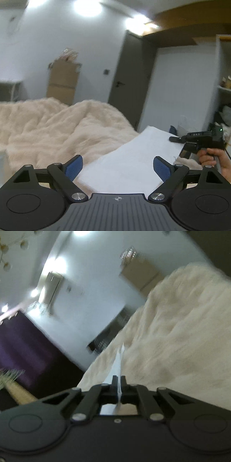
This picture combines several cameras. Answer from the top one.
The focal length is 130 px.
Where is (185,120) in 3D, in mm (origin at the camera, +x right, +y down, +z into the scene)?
(1009, 54, 1739)

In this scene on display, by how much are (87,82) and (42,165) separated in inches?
82.28

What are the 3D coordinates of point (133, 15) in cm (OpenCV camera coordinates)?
(36.4, -210.9, 220.5)

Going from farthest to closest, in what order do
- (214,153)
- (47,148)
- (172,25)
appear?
(172,25), (47,148), (214,153)

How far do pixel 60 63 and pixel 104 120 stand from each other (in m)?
1.204

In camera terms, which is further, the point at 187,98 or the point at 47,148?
the point at 187,98

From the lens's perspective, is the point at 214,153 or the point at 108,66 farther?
the point at 108,66

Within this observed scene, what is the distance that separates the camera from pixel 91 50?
2.203m

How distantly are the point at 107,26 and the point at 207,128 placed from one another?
2409mm

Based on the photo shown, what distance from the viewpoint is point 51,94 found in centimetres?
168.8

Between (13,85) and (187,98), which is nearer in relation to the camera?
(13,85)

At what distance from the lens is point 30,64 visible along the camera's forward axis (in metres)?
1.805

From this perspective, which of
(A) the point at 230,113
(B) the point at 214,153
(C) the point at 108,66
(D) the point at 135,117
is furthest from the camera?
(D) the point at 135,117

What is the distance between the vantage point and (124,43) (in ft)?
7.852

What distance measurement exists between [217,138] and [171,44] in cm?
261.0

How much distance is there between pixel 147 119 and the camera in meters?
2.798

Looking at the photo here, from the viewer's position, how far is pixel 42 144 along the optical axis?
55.7 centimetres

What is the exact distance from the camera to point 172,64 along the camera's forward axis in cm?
232.9

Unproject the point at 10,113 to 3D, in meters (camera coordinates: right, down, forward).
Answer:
(-0.675, -0.028, 0.663)

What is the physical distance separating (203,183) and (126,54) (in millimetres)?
2727

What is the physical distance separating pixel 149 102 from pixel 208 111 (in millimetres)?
1629

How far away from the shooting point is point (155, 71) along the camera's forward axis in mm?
2728

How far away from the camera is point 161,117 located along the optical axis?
2.461m
